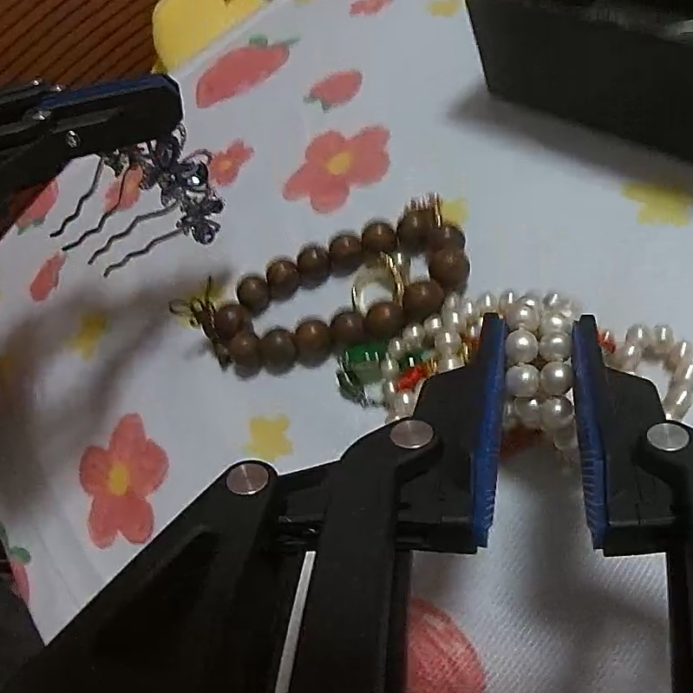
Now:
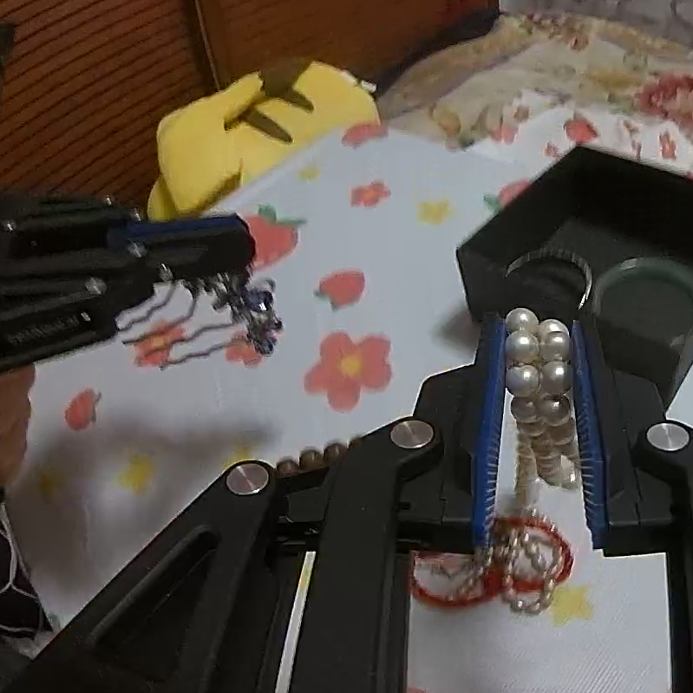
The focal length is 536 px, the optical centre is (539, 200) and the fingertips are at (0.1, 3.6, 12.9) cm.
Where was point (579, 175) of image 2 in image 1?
out of view
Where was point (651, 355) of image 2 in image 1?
out of view
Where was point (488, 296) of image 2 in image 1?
[510, 45]
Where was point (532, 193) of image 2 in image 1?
out of view
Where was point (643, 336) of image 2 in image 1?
out of view
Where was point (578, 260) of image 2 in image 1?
[618, 21]
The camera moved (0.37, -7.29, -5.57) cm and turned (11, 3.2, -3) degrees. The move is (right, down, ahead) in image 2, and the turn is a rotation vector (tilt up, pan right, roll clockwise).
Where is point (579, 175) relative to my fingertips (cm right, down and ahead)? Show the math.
In image 1: out of view, so can't triangulate
Estimated depth ≈ 36.3 cm
Right of the camera = (x - centre x) * depth / focal length = (579 - 539) * 36.3 / 536 = 2.7 cm
Down from the camera = (y - centre y) * depth / focal length = (175 - 200) * 36.3 / 536 = -1.7 cm
From the fingertips = (right, down, depth) - fingertips = (2.7, -1.7, 36.3) - (0.1, 3.6, 12.9) = (2.6, -5.3, 23.4) cm
Between the fingers? no
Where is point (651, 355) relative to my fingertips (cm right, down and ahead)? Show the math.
In image 1: out of view, so can't triangulate
Estimated depth ≈ 23.1 cm
Right of the camera ≈ 5.1 cm
Down from the camera ≈ 7.0 cm
From the fingertips = (right, down, depth) - fingertips = (5.1, 7.0, 23.1) - (0.1, 3.6, 12.9) = (5.0, 3.4, 10.2) cm
Between the fingers? no
